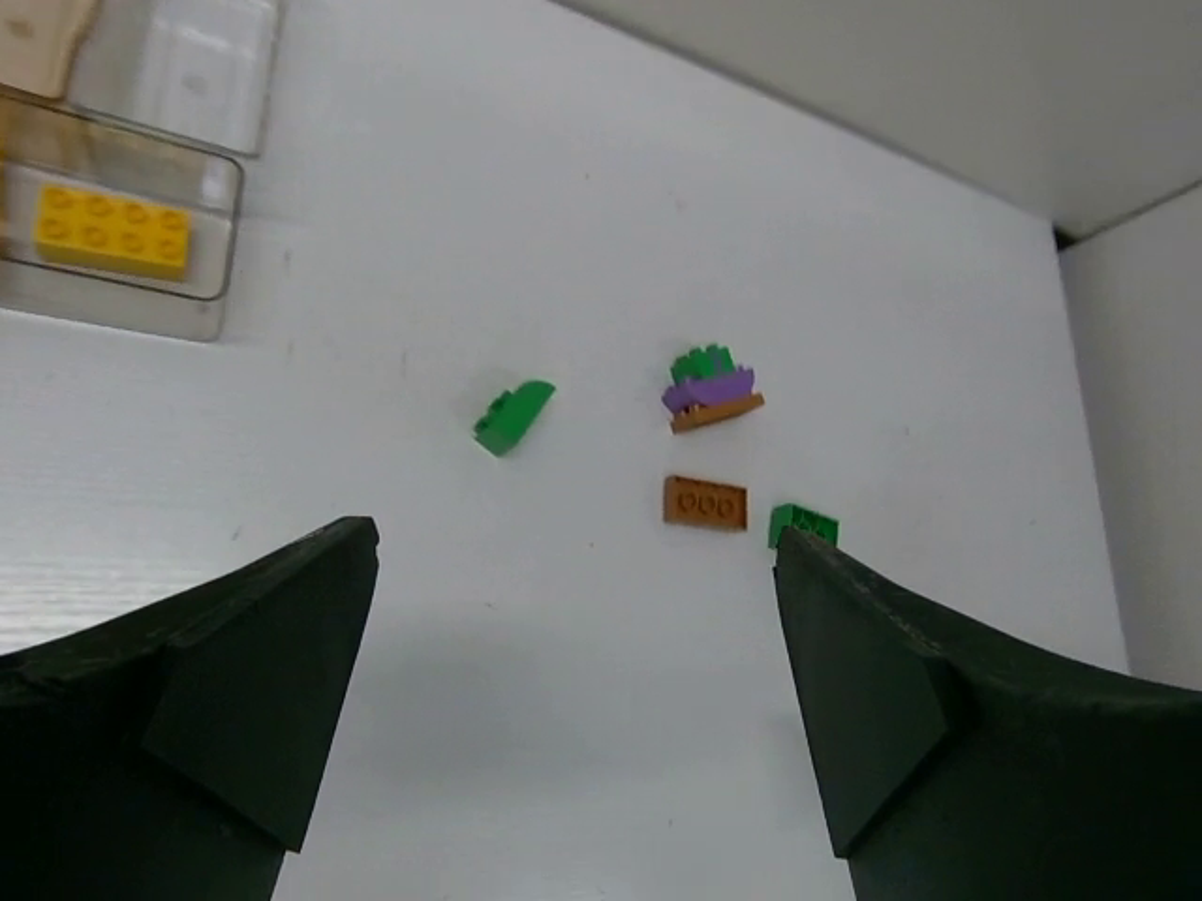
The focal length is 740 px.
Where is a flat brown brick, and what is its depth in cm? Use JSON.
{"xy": [703, 503], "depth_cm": 51.5}
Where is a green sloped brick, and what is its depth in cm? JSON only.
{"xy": [513, 417], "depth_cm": 43.3}
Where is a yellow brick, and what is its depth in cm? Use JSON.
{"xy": [111, 228], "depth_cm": 36.4}
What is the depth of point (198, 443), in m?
0.38
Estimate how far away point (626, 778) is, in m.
0.45
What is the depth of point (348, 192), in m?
0.45
